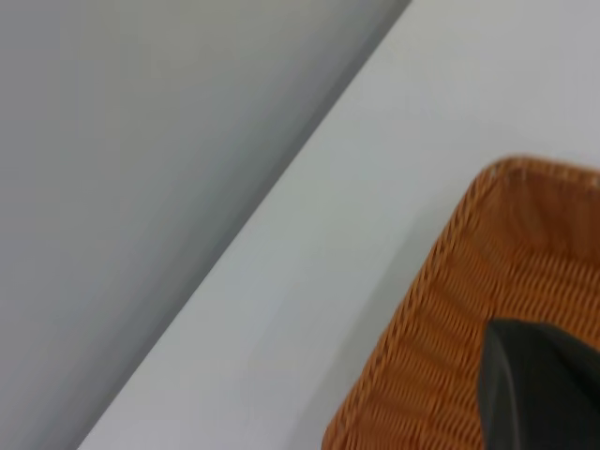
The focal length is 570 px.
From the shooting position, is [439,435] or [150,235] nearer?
[439,435]

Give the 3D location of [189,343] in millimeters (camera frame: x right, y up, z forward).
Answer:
(-135, -129, 666)

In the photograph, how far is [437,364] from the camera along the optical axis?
0.514 metres

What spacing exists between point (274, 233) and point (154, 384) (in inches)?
8.74

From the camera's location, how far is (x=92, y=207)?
0.645m

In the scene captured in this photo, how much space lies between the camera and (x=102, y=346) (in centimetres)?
74.1

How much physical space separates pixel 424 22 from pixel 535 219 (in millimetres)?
373

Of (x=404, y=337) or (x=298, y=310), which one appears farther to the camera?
(x=298, y=310)

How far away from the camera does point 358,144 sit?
71.5cm

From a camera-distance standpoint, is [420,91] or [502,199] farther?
[420,91]

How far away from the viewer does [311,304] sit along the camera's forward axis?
2.062 feet

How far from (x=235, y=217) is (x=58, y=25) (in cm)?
32.9

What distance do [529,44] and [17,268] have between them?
0.630m

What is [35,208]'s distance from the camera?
59.2 centimetres

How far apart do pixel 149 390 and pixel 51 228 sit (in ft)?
0.691

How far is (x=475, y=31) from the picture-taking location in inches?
29.05

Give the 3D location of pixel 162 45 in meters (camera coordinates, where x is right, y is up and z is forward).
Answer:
(-0.155, 0.202, 0.626)

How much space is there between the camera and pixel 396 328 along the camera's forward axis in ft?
1.598

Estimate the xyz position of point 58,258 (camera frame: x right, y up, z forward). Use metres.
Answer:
(-0.273, -0.029, 0.639)

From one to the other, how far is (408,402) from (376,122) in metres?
0.363

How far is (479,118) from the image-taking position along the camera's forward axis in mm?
665
